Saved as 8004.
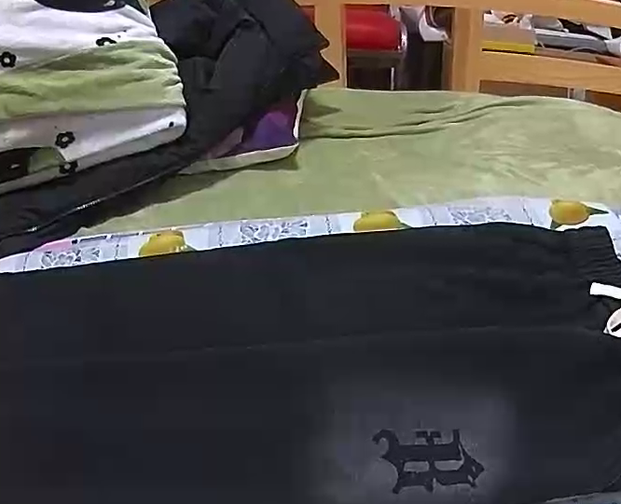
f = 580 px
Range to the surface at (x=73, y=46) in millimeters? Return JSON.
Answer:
{"result_mm": 672}
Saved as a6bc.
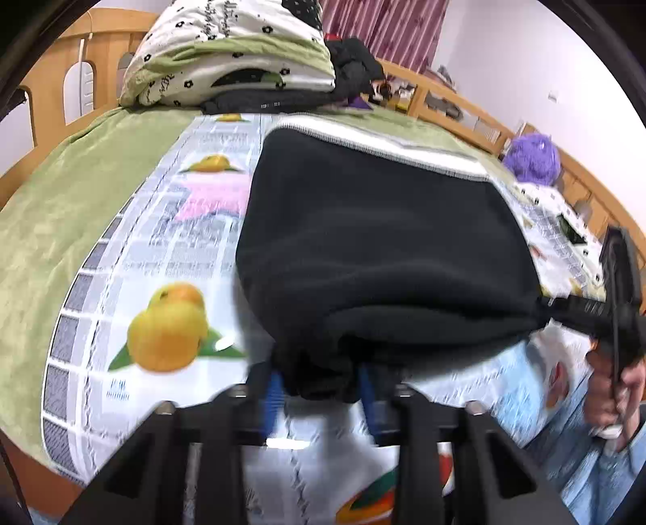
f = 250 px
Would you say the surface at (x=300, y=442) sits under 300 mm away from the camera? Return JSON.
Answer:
{"result": true}
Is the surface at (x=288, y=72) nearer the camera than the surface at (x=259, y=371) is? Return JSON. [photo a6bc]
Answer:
{"result": false}
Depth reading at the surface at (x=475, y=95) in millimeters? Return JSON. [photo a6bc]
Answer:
{"result_mm": 1402}
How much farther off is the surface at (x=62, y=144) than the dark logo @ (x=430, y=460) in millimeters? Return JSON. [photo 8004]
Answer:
{"result_mm": 345}
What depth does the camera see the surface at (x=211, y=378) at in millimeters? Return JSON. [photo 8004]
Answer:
{"result_mm": 434}
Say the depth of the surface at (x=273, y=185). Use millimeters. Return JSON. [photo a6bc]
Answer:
{"result_mm": 189}
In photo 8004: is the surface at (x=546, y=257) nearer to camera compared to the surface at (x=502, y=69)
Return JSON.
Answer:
{"result": true}
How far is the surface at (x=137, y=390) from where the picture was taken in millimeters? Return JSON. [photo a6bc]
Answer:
{"result_mm": 103}
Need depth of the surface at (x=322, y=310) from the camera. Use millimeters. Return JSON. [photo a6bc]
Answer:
{"result_mm": 101}
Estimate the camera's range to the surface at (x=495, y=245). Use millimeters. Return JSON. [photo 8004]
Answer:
{"result_mm": 588}
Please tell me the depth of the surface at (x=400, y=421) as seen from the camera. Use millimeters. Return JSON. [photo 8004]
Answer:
{"result_mm": 386}
